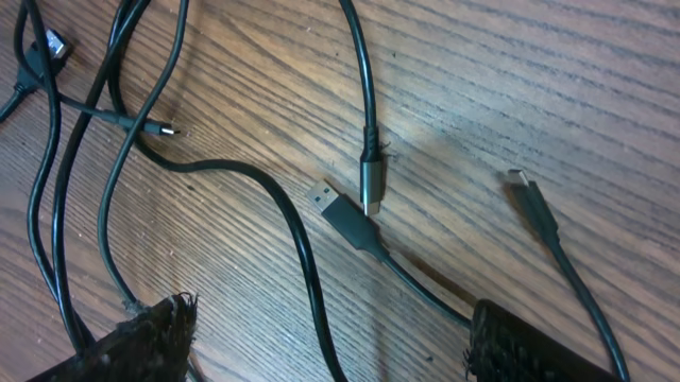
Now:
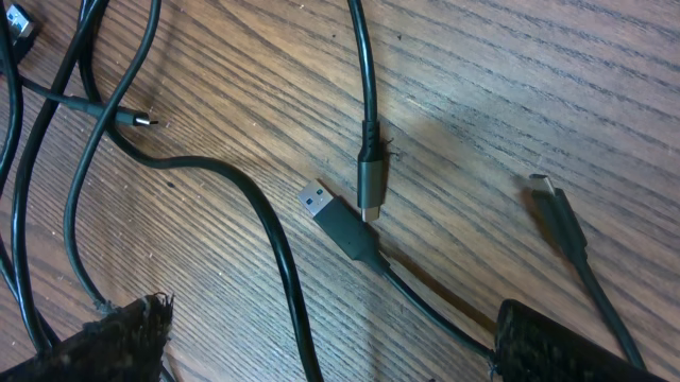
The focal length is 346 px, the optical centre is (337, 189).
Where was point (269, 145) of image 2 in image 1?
[280, 151]
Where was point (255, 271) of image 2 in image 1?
[268, 264]
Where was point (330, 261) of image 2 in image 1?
[337, 253]
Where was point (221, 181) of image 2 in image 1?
[237, 184]
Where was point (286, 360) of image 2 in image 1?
[297, 345]
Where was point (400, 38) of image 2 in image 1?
[394, 56]
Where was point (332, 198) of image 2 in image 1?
[337, 196]
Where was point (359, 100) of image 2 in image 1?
[360, 109]
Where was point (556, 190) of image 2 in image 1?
[530, 182]
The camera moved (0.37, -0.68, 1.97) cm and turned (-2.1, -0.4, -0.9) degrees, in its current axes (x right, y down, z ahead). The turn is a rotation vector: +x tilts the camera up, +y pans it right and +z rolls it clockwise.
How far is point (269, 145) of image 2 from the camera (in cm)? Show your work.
Same point in image 1: (280, 151)
Lens distortion: small
Without the rotation = (280, 151) rotated by (2.1, 0.4, 0.9) degrees = (283, 137)
Shift in x = 283 - 269 = 14 px
Pixels from centre = 283 - 337 = -54 px
Depth = (focal length × move right - pixels from centre × move ahead) / shift = (346 × 0.37 - (-54) × 1.97) / 14 = (128.02 - (-106.38)) / 14 = 234.4 / 14 = 16.7 cm
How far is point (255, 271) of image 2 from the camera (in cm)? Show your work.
Same point in image 1: (268, 264)
Lens distortion: small
Without the rotation = (268, 264) rotated by (2.1, 0.4, 0.9) degrees = (270, 250)
Shift in y = 250 - 271 = -21 px
Pixels from centre = 250 - 189 = 61 px
Depth = (focal length × move down - pixels from centre × move ahead) / shift = (346 × (-0.68) - 61 × 1.97) / (-21) = (-235.28 - 120.17) / (-21) = -355.45 / (-21) = 16.9 cm
